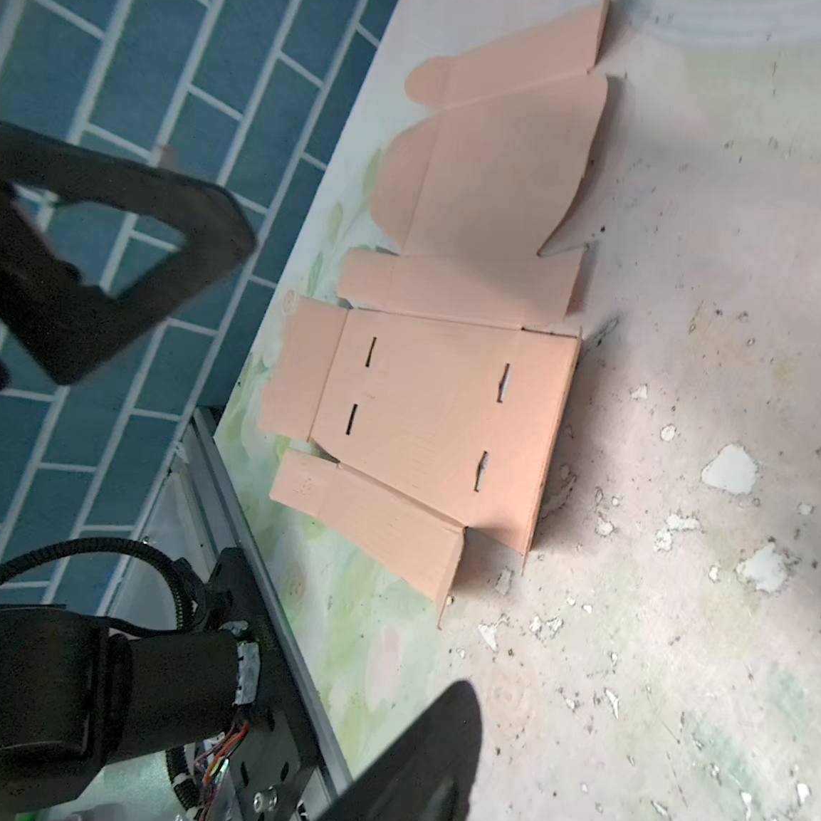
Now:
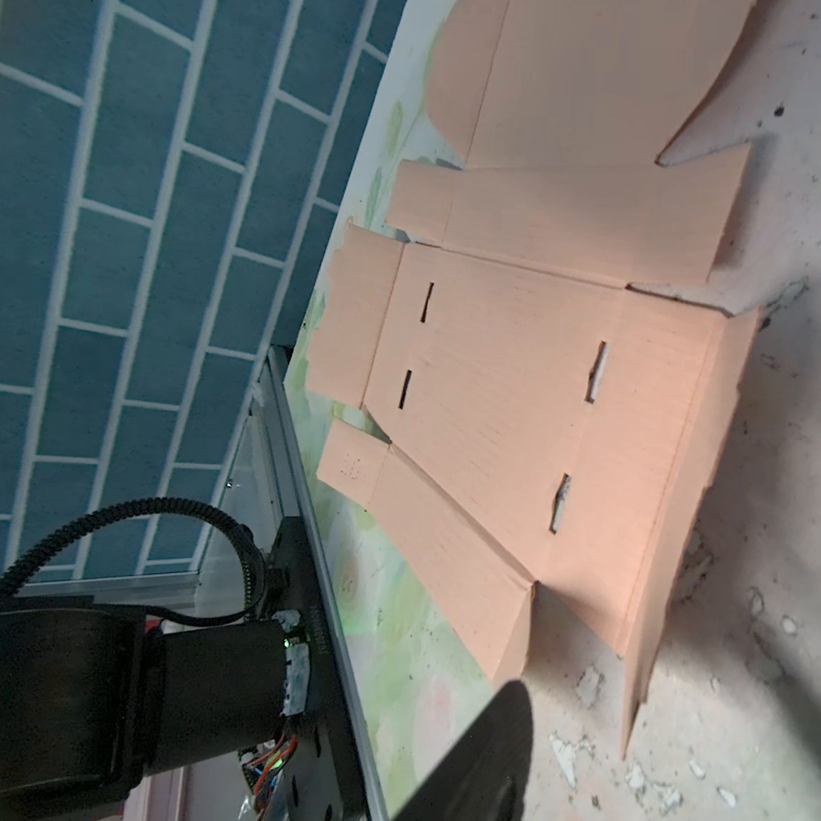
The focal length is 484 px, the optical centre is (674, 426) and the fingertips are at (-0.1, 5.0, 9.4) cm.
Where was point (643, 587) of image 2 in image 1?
[535, 506]
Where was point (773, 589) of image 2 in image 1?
[607, 485]
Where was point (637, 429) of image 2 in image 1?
[530, 413]
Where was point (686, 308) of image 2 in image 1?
[557, 338]
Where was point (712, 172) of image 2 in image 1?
[564, 262]
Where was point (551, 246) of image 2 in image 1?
[470, 306]
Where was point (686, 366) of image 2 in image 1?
[557, 371]
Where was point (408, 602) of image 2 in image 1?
[358, 579]
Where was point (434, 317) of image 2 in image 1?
[377, 361]
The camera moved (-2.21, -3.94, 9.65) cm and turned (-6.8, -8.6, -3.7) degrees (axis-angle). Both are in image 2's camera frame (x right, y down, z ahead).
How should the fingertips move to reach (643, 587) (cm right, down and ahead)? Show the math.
Same point in image 1: (535, 506)
Lens distortion: small
Corrected for the turn = (535, 506) rotated by (6.8, 8.6, 3.7) degrees = (609, 440)
Disparity in y = 440 - 587 = -147 px
Pixels from centre = 440 - 426 = 14 px
Depth = (focal length * move down - pixels from centre * move ahead) / disparity = (484 * (-3.94) - 14 * 9.65) / (-147) = (-1906.96 - 135.1) / (-147) = -2042.06 / (-147) = 13.9 cm
Right of the camera: about -0.9 cm
Down from the camera: about 4.3 cm
Offset = (right, down, depth) - fingertips = (-0.9, 4.3, 13.9) - (-0.1, 5.0, 9.4) = (-0.8, -0.7, 4.5) cm
Would the fingertips close on that exact spot? no
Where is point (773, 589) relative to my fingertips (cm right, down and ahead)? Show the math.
Same point in image 1: (607, 485)
Lens distortion: small
Corrected for the turn = (607, 485) rotated by (6.8, 8.6, 3.7) degrees = (679, 425)
Disparity in y = 425 - 589 = -164 px
Pixels from centre = 425 - 426 = -1 px
Depth = (focal length * move down - pixels from centre * move ahead) / disparity = (484 * (-3.94) - (-1) * 9.65) / (-164) = (-1906.96 - (-9.65)) / (-164) = -1897.31 / (-164) = 11.6 cm
Right of the camera: about 2.4 cm
Down from the camera: about 3.7 cm
Offset = (right, down, depth) - fingertips = (2.4, 3.7, 11.6) - (-0.1, 5.0, 9.4) = (2.5, -1.3, 2.2) cm
Would the fingertips close on that exact spot? no
